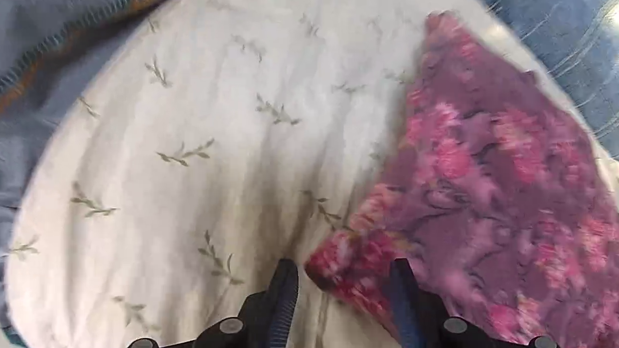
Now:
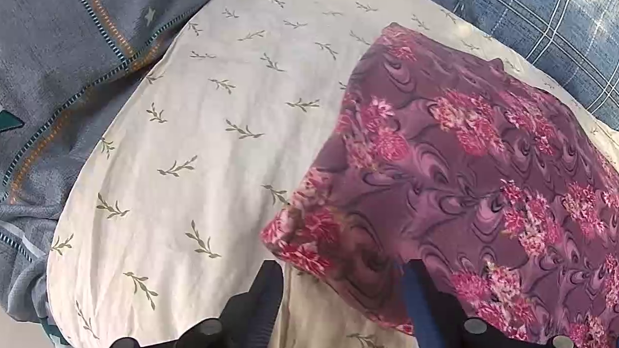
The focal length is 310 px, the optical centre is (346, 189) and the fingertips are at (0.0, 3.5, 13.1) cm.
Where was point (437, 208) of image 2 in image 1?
[490, 238]
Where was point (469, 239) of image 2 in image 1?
[508, 270]
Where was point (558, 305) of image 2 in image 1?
[561, 334]
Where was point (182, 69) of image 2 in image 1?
[195, 19]
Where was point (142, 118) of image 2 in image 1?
[138, 76]
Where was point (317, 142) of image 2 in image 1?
[364, 141]
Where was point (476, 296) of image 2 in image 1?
[506, 327]
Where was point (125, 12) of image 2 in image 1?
out of view
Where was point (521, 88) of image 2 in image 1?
[556, 110]
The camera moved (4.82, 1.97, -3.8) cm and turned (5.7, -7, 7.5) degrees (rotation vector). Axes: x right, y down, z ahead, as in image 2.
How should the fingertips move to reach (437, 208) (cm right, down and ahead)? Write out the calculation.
Same point in image 1: (490, 238)
Lens distortion: too large to triangulate
Depth by eye ≈ 18.9 cm
Right of the camera ≈ 5.7 cm
Down from the camera ≈ 1.2 cm
Offset = (right, down, depth) - fingertips = (5.7, 1.2, 18.9) - (0.0, 3.5, 13.1) = (5.7, -2.3, 5.8) cm
Between the fingers? no
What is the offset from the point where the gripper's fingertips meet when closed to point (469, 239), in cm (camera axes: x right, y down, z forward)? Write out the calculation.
Same point in image 1: (508, 270)
Lens distortion: too large to triangulate
Depth by eye ≈ 18.6 cm
Right of the camera ≈ 7.9 cm
Down from the camera ≈ 3.2 cm
Offset = (right, down, depth) - fingertips = (7.9, 3.2, 18.6) - (0.0, 3.5, 13.1) = (7.9, -0.3, 5.5) cm
Between the fingers? no
